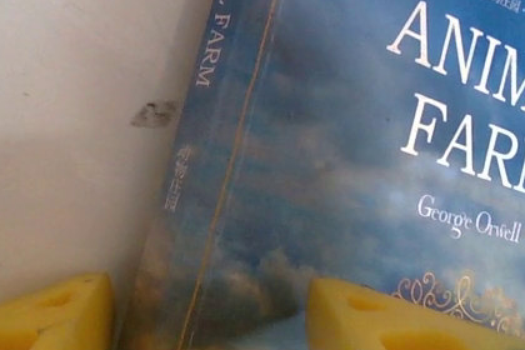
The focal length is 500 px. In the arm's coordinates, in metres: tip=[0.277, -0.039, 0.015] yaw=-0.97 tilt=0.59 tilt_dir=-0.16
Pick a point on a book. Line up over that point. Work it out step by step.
Book: at (389, 130)
Spot straight below the gripper: (210, 301)
Offset right in the picture ≈ 0.037 m
Offset up in the picture ≈ 0.031 m
Picture right, in the arm's axes = (cos(yaw), sin(yaw)) = (cos(-0.97), sin(-0.97)) = (0.565, -0.825)
Picture up, in the arm's axes = (-sin(yaw), cos(yaw)) = (0.825, 0.565)
Move = offset right × picture right + offset up × picture up = 0.037 × (0.565, -0.825) + 0.031 × (0.825, 0.565) = (0.046, -0.013) m
Goal = tip + move = (0.277, -0.039) + (0.046, -0.013) = (0.323, -0.052) m
Distance to move = √(0.046² + (-0.013)²) = 0.048 m
Lined up to begin with (within 0.02 m)? 0.048 ≥ 0.02, so no
